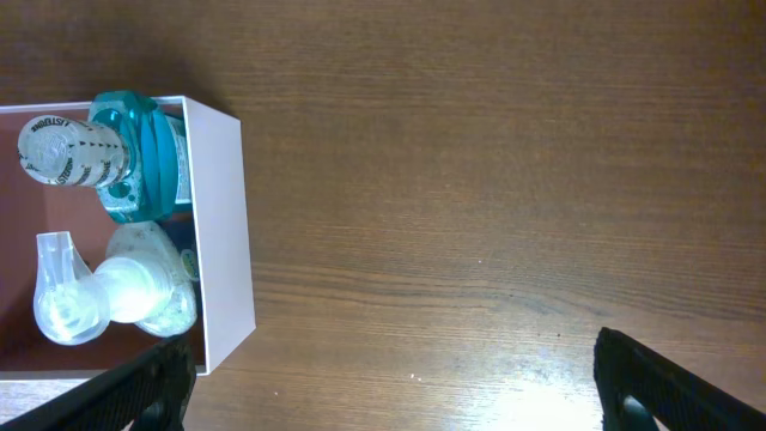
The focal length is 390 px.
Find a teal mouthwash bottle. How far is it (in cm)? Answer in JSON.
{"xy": [117, 153], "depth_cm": 20.0}
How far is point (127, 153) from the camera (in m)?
0.209
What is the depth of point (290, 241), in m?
0.352
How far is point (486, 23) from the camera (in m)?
0.332
